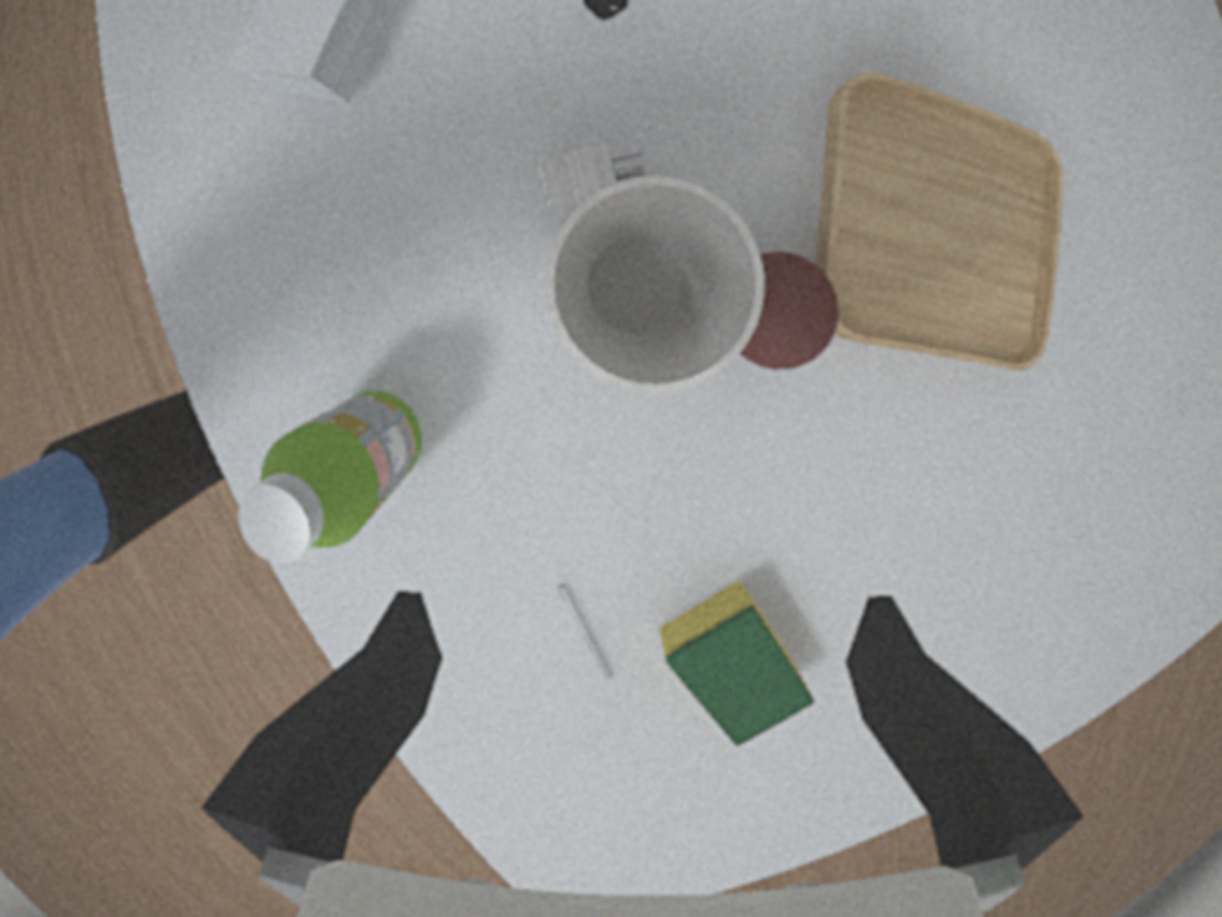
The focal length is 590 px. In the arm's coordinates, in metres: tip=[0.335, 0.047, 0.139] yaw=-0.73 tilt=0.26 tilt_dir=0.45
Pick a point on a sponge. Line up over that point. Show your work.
Sponge: at (735, 663)
Going straight down, the gripper lands at: (606, 413)
Offset right in the picture ≈ 0.069 m
Offset up in the picture ≈ -0.134 m
Picture right, in the arm's axes = (cos(yaw), sin(yaw)) = (cos(-0.73), sin(-0.73)) = (0.745, -0.667)
Picture up, in the arm's axes = (-sin(yaw), cos(yaw)) = (0.667, 0.745)
Move = offset right × picture right + offset up × picture up = 0.069 × (0.745, -0.667) + (-0.134) × (0.667, 0.745) = (-0.038, -0.146) m
Goal = tip + move = (0.335, 0.047) + (-0.038, -0.146) = (0.297, -0.099) m
Distance to move = √((-0.038)² + (-0.146)²) = 0.151 m
Lined up before moving (within 0.02 m)? 0.151 ≥ 0.02, so no
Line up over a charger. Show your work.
Charger: at (581, 176)
Going straight down, the gripper lands at: (606, 413)
Offset right in the picture ≈ -0.012 m
Offset up in the picture ≈ 0.115 m
Picture right, in the arm's axes = (cos(yaw), sin(yaw)) = (cos(-0.73), sin(-0.73)) = (0.745, -0.667)
Picture up, in the arm's axes = (-sin(yaw), cos(yaw)) = (0.667, 0.745)
Move = offset right × picture right + offset up × picture up = -0.012 × (0.745, -0.667) + 0.115 × (0.667, 0.745) = (0.068, 0.094) m
Goal = tip + move = (0.335, 0.047) + (0.068, 0.094) = (0.403, 0.141) m
Distance to move = √(0.068² + 0.094²) = 0.116 m
Lined up before moving (within 0.02 m)? 0.116 ≥ 0.02, so no
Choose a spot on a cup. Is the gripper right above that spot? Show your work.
Cup: at (654, 285)
Going straight down, the gripper lands at: (606, 413)
Offset right in the picture ≈ 0.023 m
Offset up in the picture ≈ 0.065 m
Picture right, in the arm's axes = (cos(yaw), sin(yaw)) = (cos(-0.73), sin(-0.73)) = (0.745, -0.667)
Picture up, in the arm's axes = (-sin(yaw), cos(yaw)) = (0.667, 0.745)
Move = offset right × picture right + offset up × picture up = 0.023 × (0.745, -0.667) + 0.065 × (0.667, 0.745) = (0.060, 0.033) m
Goal = tip + move = (0.335, 0.047) + (0.060, 0.033) = (0.395, 0.080) m
Distance to move = √(0.060² + 0.033²) = 0.068 m
Lined up (within 0.02 m)? 0.068 ≥ 0.02, so no
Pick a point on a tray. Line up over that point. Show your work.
Tray: at (938, 225)
Going straight down, the gripper lands at: (606, 413)
Offset right in the picture ≈ 0.183 m
Offset up in the picture ≈ 0.112 m
Picture right, in the arm's axes = (cos(yaw), sin(yaw)) = (cos(-0.73), sin(-0.73)) = (0.745, -0.667)
Picture up, in the arm's axes = (-sin(yaw), cos(yaw)) = (0.667, 0.745)
Move = offset right × picture right + offset up × picture up = 0.183 × (0.745, -0.667) + 0.112 × (0.667, 0.745) = (0.211, -0.039) m
Goal = tip + move = (0.335, 0.047) + (0.211, -0.039) = (0.546, 0.008) m
Distance to move = √(0.211² + (-0.039)²) = 0.215 m
Lined up before moving (within 0.02 m)? 0.215 ≥ 0.02, so no
